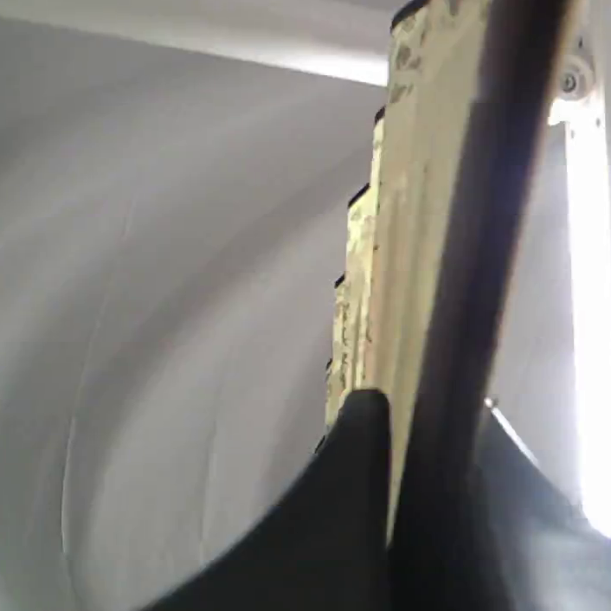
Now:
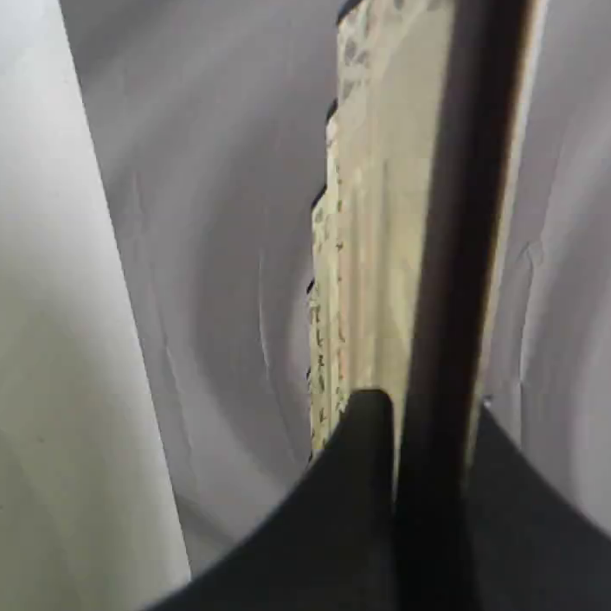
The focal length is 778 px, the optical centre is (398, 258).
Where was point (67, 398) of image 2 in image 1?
out of view
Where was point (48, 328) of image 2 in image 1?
out of view
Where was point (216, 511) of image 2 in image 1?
out of view
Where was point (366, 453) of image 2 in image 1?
on the gripper
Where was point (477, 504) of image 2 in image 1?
on the gripper
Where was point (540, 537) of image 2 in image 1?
on the gripper
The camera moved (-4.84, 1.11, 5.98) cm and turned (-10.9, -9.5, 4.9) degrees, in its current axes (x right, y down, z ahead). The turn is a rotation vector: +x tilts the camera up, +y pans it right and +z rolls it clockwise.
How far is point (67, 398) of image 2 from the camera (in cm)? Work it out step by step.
In image 1: out of view, so can't triangulate
Depth ≈ 37.8 cm
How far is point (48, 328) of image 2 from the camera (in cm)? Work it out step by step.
In image 1: out of view, so can't triangulate
Depth ≈ 35.8 cm
